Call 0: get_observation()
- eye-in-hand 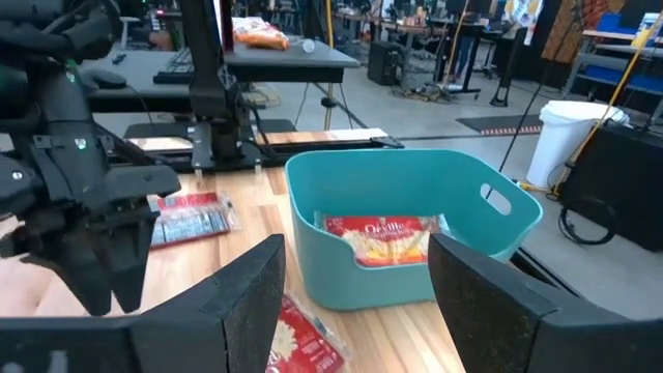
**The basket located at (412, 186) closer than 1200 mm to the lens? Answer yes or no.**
Yes.

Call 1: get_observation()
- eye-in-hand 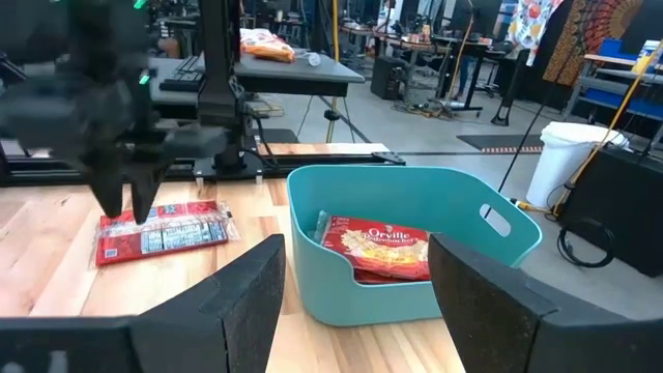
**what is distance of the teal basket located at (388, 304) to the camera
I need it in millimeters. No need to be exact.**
About 350 mm.

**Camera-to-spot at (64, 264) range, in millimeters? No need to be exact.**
About 406 mm.

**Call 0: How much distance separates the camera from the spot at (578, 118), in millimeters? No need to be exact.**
About 2056 mm.

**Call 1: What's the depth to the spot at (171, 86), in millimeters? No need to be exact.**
About 893 mm.

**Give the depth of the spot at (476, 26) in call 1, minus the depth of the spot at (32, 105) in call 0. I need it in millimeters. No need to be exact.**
3768 mm.

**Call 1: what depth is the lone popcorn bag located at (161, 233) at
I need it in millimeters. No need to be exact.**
About 463 mm.

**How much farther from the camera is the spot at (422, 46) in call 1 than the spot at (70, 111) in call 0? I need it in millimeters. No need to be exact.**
4007 mm.

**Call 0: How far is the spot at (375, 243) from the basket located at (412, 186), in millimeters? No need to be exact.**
About 126 mm.

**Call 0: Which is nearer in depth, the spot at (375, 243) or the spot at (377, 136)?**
The spot at (375, 243).

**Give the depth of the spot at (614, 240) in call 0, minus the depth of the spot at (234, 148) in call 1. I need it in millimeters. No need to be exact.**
1315 mm.

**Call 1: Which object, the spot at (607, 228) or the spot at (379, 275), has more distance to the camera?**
The spot at (607, 228).

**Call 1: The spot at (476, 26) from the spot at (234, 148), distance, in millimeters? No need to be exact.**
About 4351 mm.

